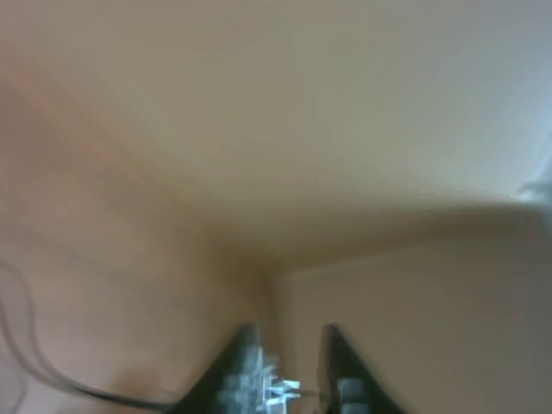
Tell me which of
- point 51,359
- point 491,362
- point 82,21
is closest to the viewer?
point 51,359

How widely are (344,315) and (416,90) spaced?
680 millimetres

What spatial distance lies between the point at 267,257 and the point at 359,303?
11.34 inches

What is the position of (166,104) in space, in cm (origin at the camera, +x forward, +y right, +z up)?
(53.6, -15.5, 14.6)

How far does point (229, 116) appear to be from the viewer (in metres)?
0.568

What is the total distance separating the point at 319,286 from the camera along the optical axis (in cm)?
109.9

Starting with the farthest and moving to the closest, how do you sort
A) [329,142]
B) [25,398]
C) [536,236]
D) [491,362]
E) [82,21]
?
[536,236] > [491,362] > [329,142] > [82,21] > [25,398]

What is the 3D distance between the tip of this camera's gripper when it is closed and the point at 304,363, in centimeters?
101.0

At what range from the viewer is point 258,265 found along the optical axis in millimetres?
999

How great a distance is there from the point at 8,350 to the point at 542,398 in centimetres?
99.3

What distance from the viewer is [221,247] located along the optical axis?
814 mm

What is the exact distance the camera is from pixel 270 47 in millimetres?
471

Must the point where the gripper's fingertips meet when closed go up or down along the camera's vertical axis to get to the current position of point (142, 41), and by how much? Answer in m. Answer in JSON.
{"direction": "up", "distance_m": 0.231}

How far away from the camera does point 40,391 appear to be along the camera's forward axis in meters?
0.360

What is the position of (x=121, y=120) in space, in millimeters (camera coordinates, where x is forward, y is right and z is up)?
(556, -226, 127)

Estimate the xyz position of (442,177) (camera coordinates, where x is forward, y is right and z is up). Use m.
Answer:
(0.778, 0.354, 0.063)

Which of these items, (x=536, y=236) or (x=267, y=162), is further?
(x=536, y=236)

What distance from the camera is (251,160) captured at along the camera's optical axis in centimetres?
66.4

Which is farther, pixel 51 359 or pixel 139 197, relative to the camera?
pixel 139 197

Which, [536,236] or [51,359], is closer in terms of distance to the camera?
[51,359]

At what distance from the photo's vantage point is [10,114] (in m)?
0.411

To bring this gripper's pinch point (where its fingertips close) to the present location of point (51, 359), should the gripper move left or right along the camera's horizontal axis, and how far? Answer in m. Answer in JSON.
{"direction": "left", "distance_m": 0.227}

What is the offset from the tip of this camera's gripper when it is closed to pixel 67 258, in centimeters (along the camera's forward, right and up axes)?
(33.6, -23.9, -2.4)

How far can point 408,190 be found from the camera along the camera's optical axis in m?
0.805

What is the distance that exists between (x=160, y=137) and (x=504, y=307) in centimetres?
87.9

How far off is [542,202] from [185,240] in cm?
89.0

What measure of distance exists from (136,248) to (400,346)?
0.724 m
